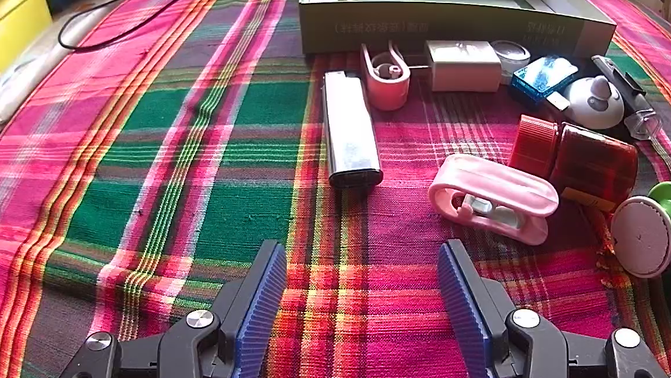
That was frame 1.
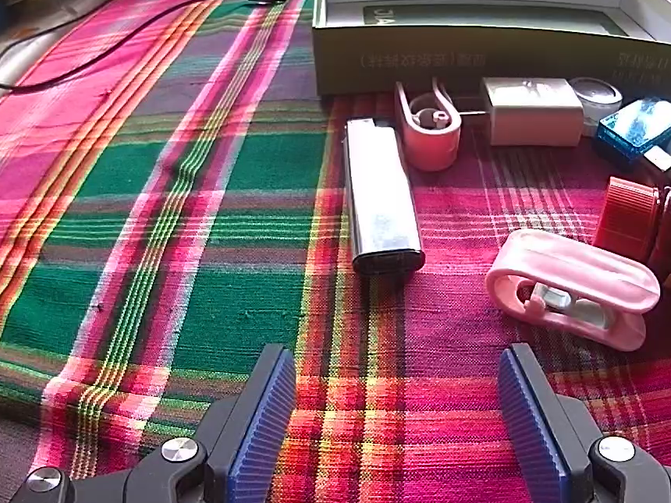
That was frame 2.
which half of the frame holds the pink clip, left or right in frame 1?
right
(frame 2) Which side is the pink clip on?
right
